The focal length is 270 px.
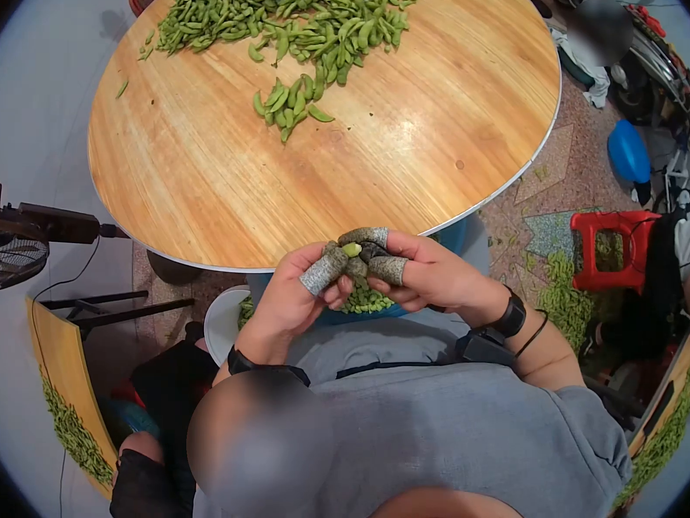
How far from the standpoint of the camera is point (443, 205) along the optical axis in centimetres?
30.9

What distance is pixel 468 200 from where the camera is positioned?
0.307 m

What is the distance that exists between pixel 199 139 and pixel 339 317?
0.390 m

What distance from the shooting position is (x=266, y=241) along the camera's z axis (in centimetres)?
32.5

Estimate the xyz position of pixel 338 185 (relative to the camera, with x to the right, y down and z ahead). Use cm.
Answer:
(-0.9, -8.9, 31.9)

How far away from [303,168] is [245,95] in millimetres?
166

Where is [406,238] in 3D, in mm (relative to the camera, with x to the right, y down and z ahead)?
(59, -19, 250)

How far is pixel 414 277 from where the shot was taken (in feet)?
0.760

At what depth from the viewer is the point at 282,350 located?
28.2 cm

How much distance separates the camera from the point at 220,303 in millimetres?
734

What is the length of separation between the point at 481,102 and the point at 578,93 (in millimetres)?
1715

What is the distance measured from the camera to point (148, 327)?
1.170 metres

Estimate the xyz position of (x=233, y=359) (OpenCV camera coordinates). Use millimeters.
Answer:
(-127, 115, 272)

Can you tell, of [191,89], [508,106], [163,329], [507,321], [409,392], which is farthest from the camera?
[163,329]

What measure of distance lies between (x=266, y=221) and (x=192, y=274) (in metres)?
1.014

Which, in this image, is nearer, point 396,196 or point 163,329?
point 396,196

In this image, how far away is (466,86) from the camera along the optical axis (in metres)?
0.304

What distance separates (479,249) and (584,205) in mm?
1127

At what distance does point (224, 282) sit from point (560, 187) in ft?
5.587

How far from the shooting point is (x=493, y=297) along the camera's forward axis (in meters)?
0.239

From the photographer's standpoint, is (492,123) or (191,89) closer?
(492,123)

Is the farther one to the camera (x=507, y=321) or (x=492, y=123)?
(x=492, y=123)

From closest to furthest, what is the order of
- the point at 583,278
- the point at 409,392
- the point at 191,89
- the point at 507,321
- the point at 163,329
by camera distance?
the point at 409,392, the point at 507,321, the point at 191,89, the point at 583,278, the point at 163,329
